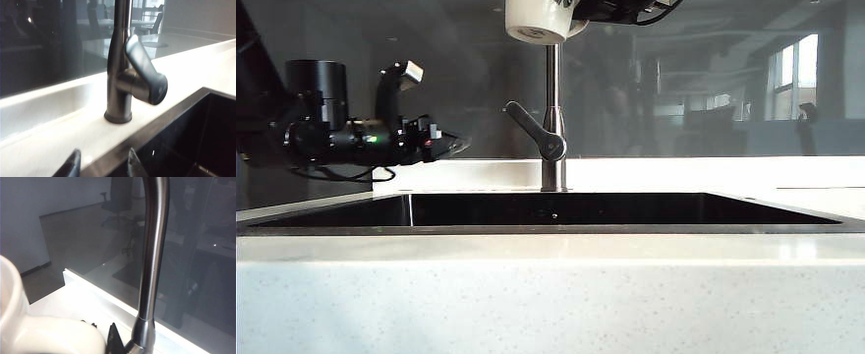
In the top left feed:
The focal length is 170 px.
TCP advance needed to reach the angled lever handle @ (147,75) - 10 cm
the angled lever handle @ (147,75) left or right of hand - Right
